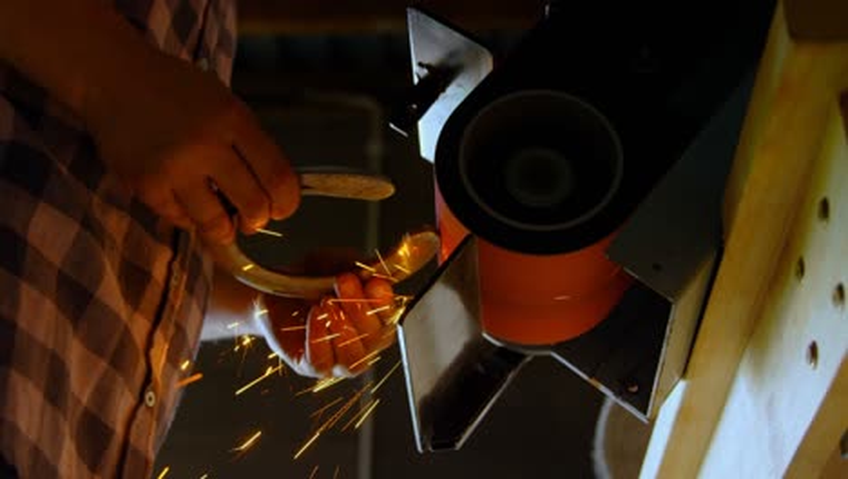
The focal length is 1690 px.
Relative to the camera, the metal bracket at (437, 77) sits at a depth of 1.29 m.
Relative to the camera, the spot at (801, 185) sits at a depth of 1.07 m.
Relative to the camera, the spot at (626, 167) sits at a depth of 1.18 m.
